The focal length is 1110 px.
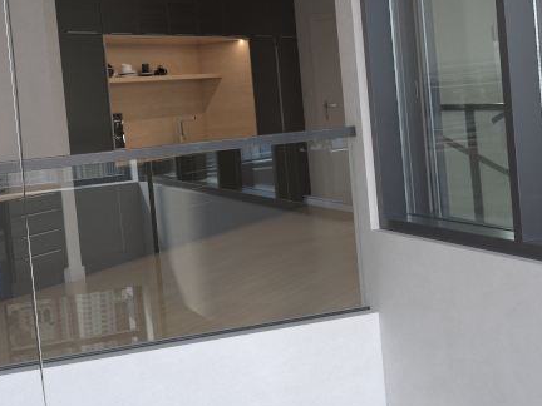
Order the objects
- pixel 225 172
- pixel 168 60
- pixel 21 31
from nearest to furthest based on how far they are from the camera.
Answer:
1. pixel 225 172
2. pixel 21 31
3. pixel 168 60

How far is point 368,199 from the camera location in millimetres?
5304

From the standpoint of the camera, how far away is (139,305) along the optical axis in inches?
200

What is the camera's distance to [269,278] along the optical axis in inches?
207

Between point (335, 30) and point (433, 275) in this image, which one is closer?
point (433, 275)

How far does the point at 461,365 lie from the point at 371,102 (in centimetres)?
134

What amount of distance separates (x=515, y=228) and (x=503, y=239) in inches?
4.0

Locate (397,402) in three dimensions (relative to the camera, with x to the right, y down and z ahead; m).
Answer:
(0.60, 0.94, 5.27)

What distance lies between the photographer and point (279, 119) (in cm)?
1196

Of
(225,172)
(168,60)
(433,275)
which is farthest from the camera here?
(168,60)

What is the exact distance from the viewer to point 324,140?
17.4 feet

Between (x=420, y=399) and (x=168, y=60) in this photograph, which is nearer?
(x=420, y=399)

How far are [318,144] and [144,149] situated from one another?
0.84 metres

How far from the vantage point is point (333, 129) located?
17.4ft

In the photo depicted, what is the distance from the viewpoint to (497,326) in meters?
4.28

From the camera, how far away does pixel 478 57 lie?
4.49 meters

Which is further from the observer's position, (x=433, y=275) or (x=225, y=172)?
(x=225, y=172)

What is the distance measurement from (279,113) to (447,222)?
7206mm

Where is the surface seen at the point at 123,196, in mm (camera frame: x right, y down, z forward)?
(-661, -33, 5019)

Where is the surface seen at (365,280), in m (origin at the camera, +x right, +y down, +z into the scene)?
(0.46, 0.38, 5.45)

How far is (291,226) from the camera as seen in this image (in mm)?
5291

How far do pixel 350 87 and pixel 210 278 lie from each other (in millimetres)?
1139

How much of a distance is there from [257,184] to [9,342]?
1.32 metres
